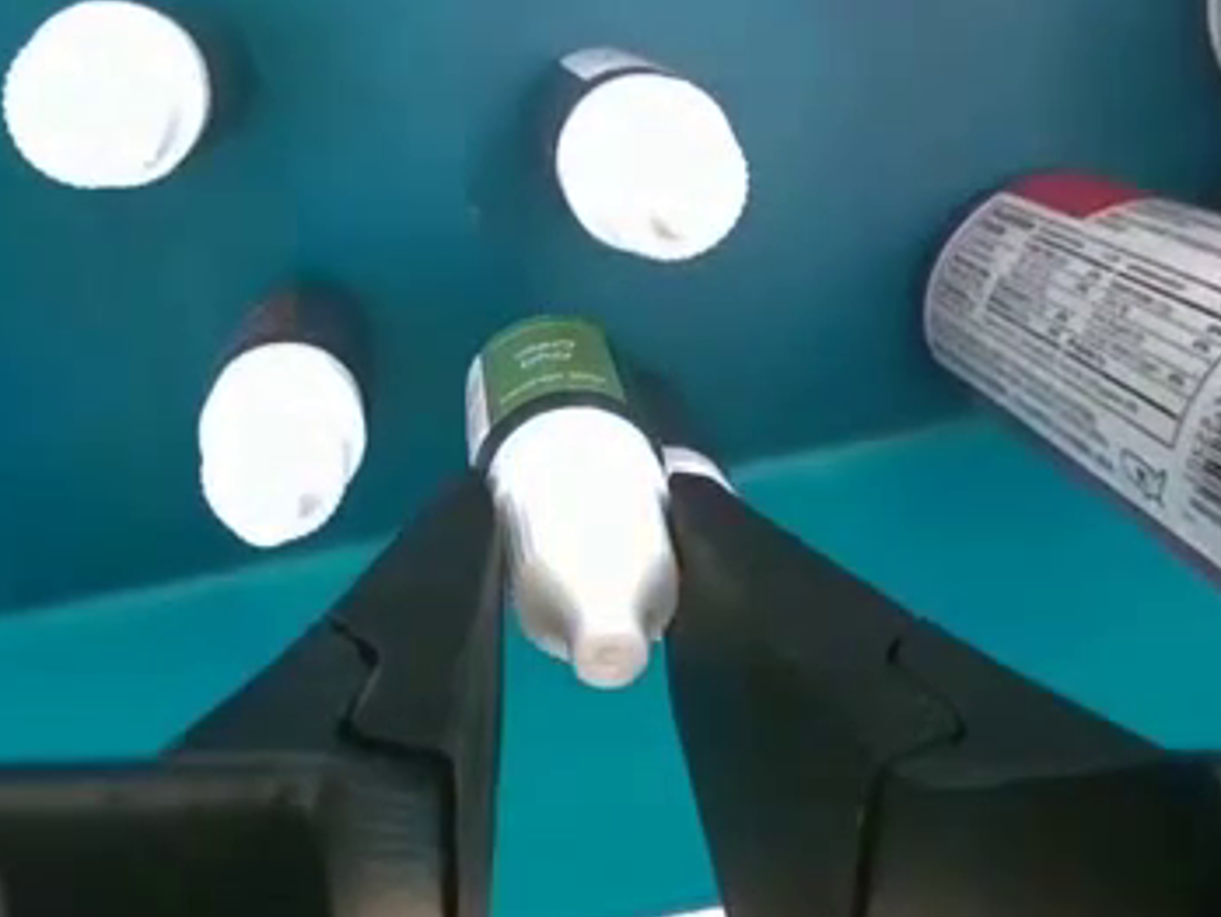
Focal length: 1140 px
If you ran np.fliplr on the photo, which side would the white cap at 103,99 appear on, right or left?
right
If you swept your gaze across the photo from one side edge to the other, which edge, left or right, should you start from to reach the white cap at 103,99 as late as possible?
right
